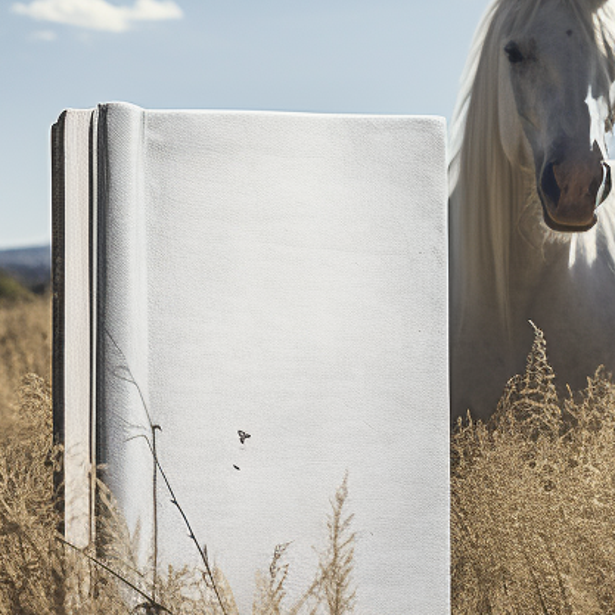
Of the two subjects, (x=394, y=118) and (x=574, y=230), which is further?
(x=574, y=230)

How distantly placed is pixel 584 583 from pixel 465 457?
580 mm

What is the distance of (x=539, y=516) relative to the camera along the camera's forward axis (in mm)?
2453

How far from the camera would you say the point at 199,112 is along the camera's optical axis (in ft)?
6.59

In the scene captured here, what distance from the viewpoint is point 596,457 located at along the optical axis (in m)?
2.57

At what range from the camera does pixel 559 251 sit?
129 inches

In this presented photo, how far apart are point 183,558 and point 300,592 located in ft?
0.79

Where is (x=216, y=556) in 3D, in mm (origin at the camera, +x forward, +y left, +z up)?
(2038, 181, -486)

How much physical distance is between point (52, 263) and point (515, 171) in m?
1.63

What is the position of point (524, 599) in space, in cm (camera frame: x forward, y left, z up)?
(241, -50, -67)

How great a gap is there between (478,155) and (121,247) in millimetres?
1724

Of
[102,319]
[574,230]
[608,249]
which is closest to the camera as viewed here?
[102,319]

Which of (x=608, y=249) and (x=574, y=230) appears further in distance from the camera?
(x=608, y=249)

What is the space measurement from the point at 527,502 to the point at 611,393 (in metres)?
0.56

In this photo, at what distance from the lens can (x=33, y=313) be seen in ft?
30.4

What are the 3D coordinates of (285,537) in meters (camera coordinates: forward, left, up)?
(2.06, 0.04, -0.45)

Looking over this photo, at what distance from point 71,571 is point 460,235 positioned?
1.90 m

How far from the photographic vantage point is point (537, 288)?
3.32 metres

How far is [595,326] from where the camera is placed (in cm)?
340

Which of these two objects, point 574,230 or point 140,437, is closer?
point 140,437

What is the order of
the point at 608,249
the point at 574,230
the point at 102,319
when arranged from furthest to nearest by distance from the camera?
the point at 608,249, the point at 574,230, the point at 102,319

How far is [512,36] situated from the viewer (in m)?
3.10

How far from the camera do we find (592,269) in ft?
11.4
